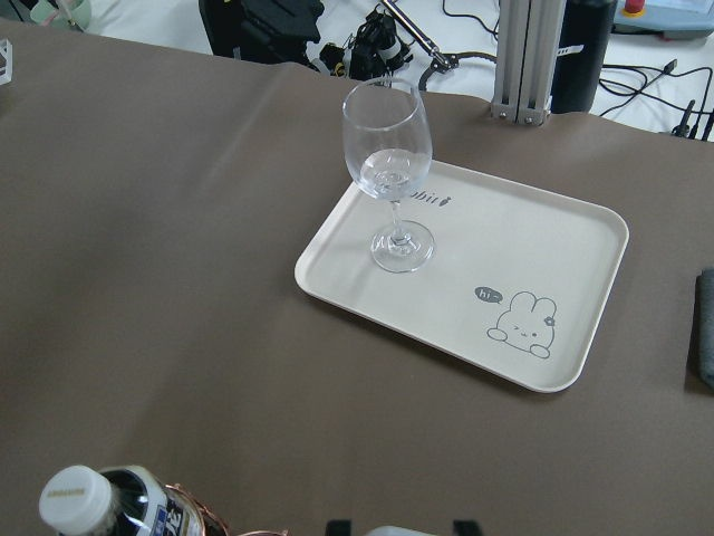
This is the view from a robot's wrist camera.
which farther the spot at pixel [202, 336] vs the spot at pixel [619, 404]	The spot at pixel [202, 336]
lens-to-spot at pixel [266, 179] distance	67.0 cm
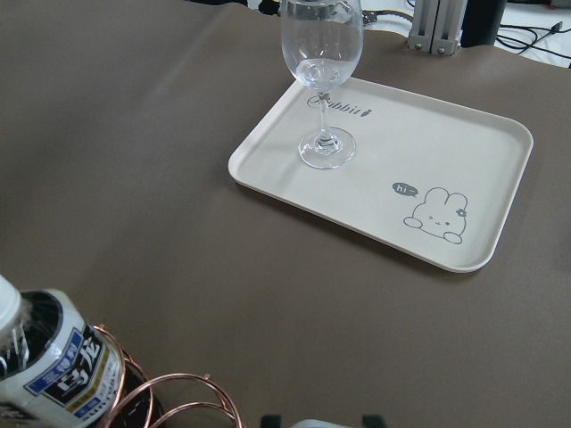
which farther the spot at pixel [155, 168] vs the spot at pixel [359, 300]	The spot at pixel [155, 168]
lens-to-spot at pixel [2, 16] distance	82.8 cm
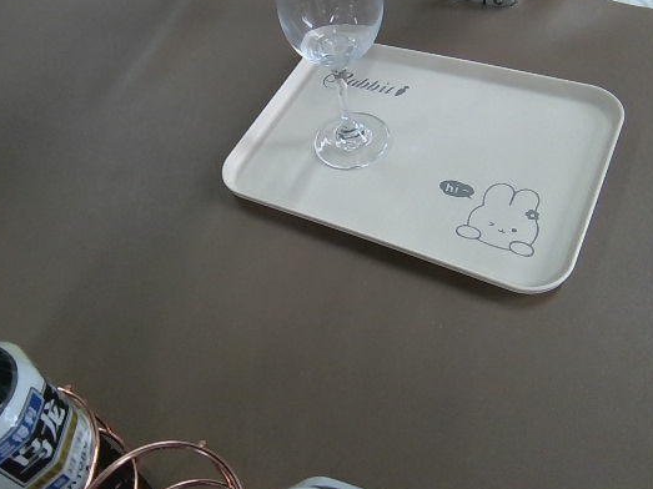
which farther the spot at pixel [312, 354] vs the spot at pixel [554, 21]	The spot at pixel [554, 21]
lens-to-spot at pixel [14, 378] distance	24.2 cm
